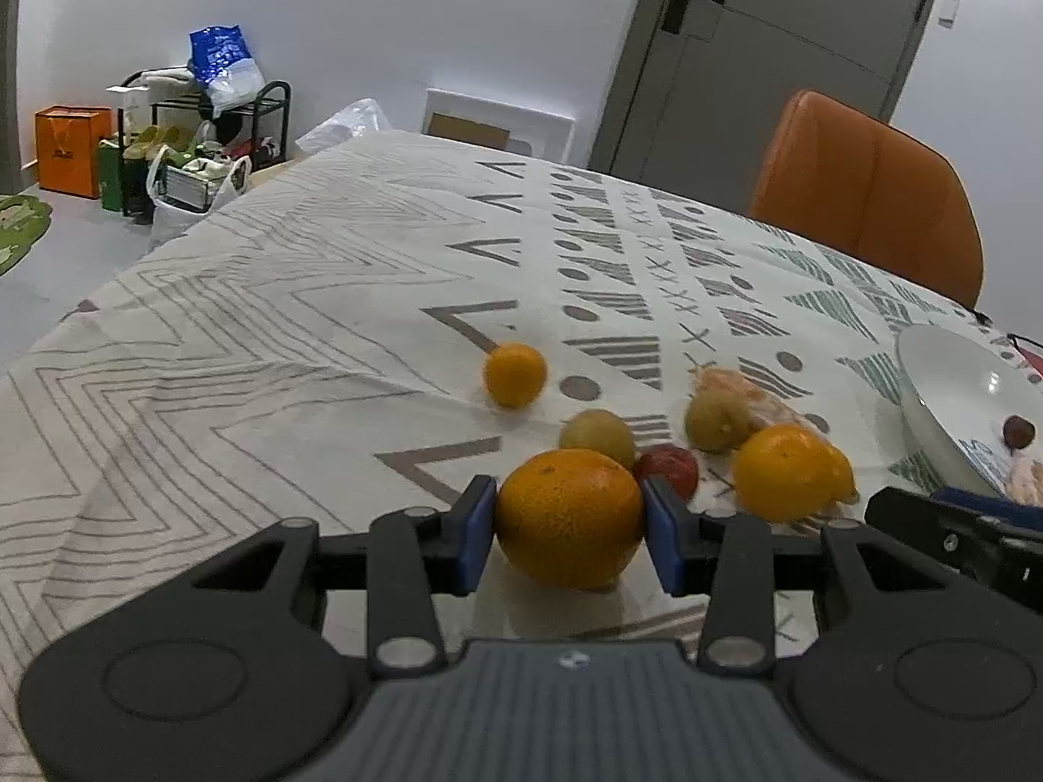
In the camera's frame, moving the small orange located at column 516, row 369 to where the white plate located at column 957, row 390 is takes 29.0 cm right, 1.9 cm down and 10.9 cm forward.
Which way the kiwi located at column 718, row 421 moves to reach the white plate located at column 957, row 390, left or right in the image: right.
